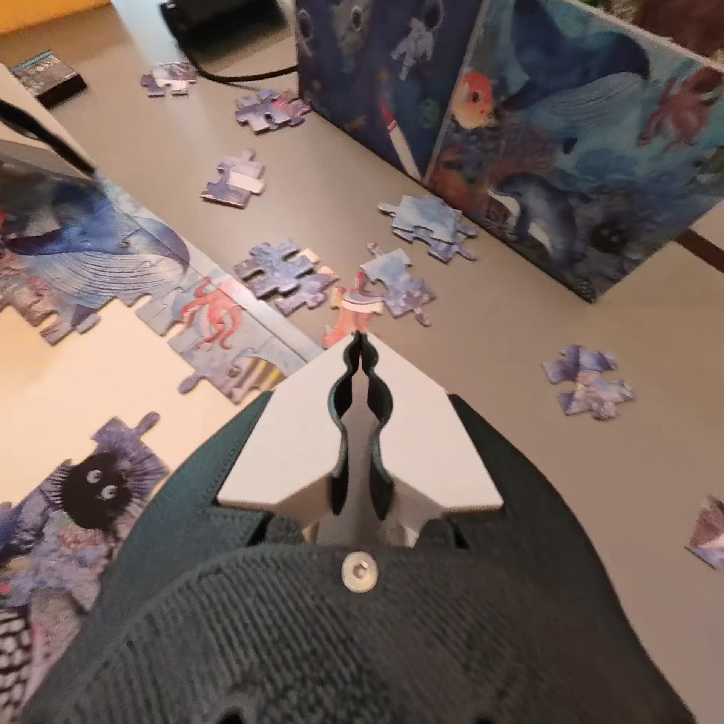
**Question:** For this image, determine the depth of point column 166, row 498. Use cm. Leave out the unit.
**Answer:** 6.5

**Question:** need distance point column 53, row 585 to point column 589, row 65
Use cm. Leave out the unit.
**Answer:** 36.0

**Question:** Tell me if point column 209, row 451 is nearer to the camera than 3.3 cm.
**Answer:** no

